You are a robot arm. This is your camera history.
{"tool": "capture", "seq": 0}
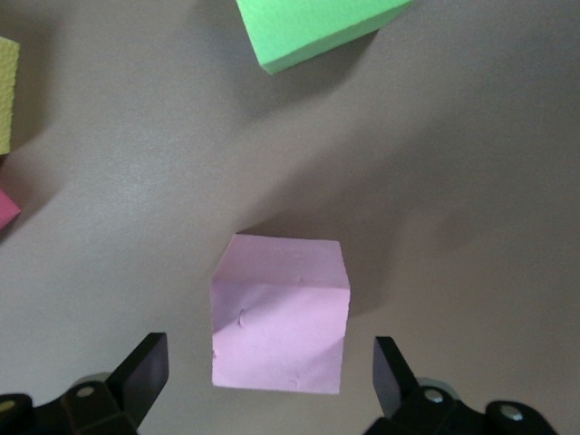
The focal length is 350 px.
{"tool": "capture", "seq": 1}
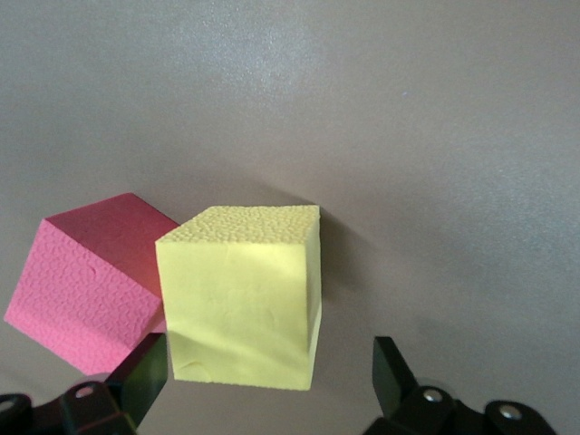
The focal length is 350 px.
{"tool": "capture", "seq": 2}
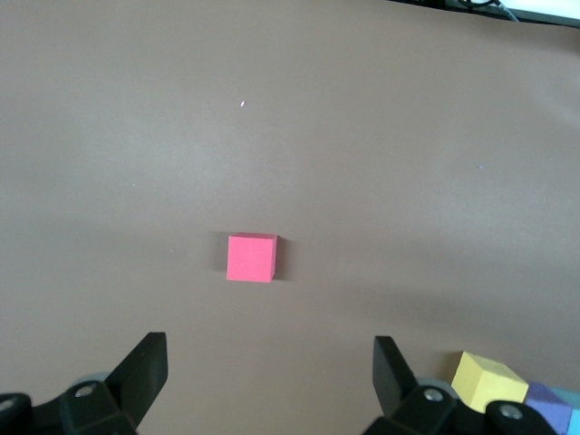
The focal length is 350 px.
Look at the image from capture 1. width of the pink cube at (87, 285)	2.4 inches.
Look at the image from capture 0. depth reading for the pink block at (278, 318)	6.2 inches.
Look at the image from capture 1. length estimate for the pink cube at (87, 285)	3.4 inches.
